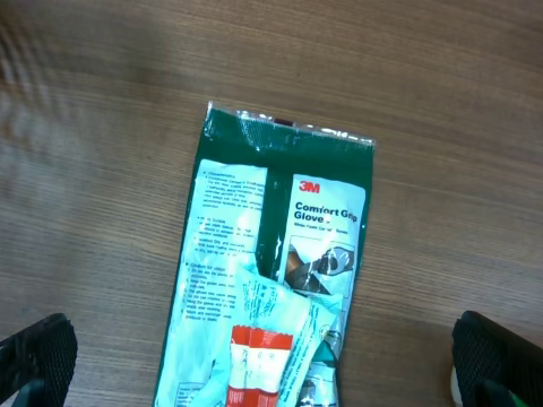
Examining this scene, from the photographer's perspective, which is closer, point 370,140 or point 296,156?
point 296,156

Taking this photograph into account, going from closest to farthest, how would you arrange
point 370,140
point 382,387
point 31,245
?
1. point 31,245
2. point 382,387
3. point 370,140

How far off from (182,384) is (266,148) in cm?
17.7

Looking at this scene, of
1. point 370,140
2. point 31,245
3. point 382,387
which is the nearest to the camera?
point 31,245

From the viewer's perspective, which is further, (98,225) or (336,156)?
(336,156)

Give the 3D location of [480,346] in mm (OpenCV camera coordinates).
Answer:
(47, 33, 83)

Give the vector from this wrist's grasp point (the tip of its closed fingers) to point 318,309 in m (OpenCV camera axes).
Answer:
(0.031, 0.032, 0.134)

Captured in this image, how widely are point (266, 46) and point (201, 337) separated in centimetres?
23.4

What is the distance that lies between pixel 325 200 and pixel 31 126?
22.5cm

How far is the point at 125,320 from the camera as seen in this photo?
0.838 ft

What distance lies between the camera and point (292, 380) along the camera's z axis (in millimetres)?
216

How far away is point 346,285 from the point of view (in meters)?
0.265

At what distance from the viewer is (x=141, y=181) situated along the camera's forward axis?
10.75 inches

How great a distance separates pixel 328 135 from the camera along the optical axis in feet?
0.978

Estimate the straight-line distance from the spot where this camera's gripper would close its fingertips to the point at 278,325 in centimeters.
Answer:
13.3

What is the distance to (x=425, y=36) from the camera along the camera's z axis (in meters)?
0.333

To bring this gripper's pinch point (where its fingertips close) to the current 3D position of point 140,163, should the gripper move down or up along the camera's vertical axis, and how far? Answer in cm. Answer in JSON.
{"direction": "up", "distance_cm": 6.4}

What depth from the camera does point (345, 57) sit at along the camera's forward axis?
1.040 ft

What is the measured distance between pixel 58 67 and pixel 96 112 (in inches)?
1.85

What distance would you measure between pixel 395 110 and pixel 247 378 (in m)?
0.242

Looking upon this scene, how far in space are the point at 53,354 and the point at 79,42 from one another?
27.5cm

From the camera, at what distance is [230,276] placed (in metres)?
0.256

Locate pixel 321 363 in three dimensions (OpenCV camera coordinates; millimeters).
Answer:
(34, 109, 249)

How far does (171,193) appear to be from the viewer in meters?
0.275

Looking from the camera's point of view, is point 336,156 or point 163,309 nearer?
point 163,309

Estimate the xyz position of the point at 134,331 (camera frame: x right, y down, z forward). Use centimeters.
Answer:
(-9.6, 9.0, 25.5)

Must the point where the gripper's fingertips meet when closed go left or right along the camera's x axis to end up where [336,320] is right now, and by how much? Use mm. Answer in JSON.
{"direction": "right", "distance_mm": 48}
